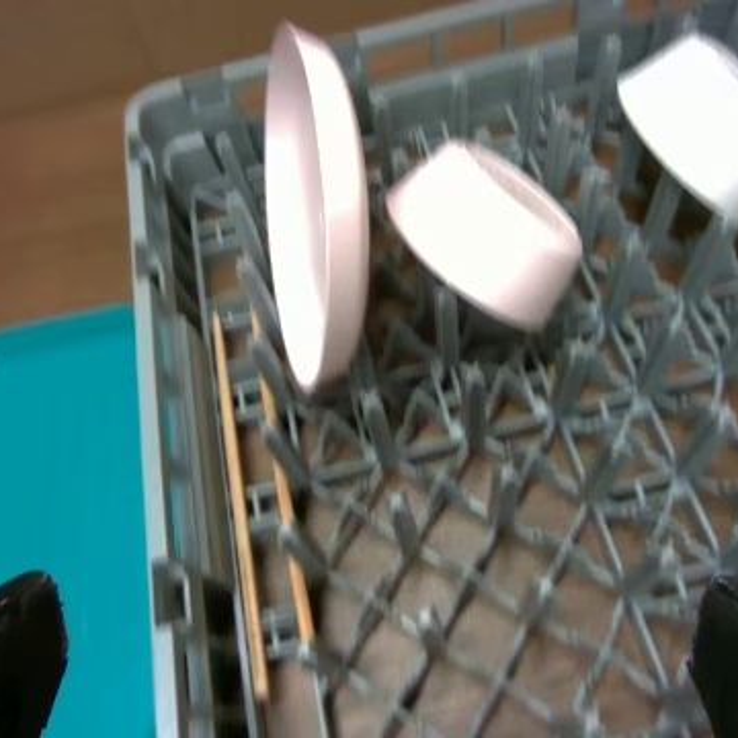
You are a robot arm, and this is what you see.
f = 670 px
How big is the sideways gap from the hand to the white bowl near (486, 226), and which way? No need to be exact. Right 5 centimetres.
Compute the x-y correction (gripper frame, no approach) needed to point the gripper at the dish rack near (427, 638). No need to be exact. Right 2 centimetres, down 20 centimetres.
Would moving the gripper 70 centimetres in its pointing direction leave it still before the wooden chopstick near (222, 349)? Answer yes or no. No.
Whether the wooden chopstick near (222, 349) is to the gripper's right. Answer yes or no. No.
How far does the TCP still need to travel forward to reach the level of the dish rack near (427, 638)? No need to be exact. 18 centimetres.
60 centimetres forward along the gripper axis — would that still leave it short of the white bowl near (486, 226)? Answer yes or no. No.
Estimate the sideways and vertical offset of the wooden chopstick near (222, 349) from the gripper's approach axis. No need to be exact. Left 10 centimetres, down 10 centimetres.
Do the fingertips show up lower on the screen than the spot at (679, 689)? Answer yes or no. No.
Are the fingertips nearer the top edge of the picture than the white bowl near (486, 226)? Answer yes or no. No.
